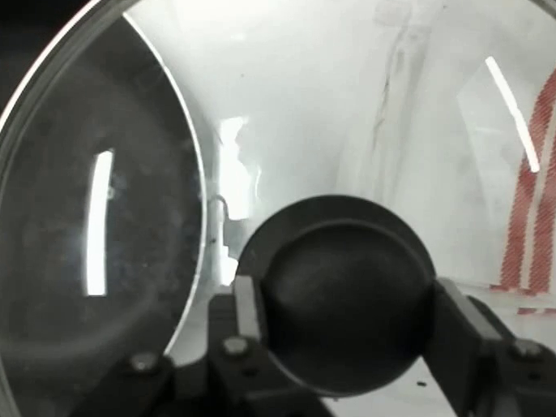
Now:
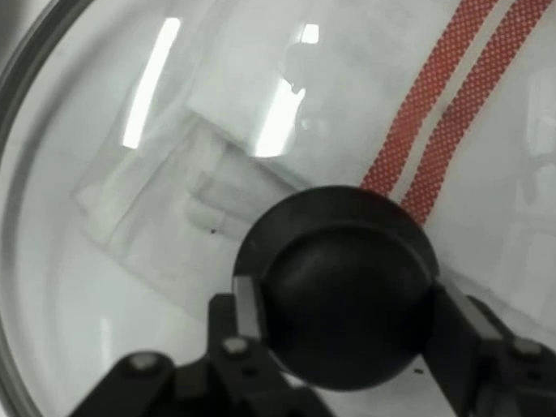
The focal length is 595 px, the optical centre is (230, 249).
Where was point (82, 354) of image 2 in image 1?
[354, 414]
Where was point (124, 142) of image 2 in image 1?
hidden
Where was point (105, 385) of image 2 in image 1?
on the gripper
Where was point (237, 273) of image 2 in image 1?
on the gripper
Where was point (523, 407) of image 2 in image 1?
on the gripper
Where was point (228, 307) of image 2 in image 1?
on the gripper
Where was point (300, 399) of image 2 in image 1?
on the gripper
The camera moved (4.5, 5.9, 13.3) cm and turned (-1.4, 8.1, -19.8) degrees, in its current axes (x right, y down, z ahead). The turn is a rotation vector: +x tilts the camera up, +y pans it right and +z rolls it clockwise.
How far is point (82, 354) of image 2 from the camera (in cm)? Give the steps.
In image 1: (354, 414)
Lens distortion: small
With the camera's turn undone = (354, 414) rotated by (1.4, -8.1, 19.8) degrees = (210, 414)
Parallax in x = 210 - 82 = 128 px
Pixels from centre = 210 - 230 = -20 px
Depth = (focal length * move right - pixels from centre * move ahead) / parallax = (595 * 4.5 - (-20) * 13.3) / 128 = (2677.5 - (-266)) / 128 = 2943.5 / 128 = 23.0 cm
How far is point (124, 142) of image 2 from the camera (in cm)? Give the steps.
In image 1: hidden, so can't triangulate
Depth by eye ≈ 21.1 cm
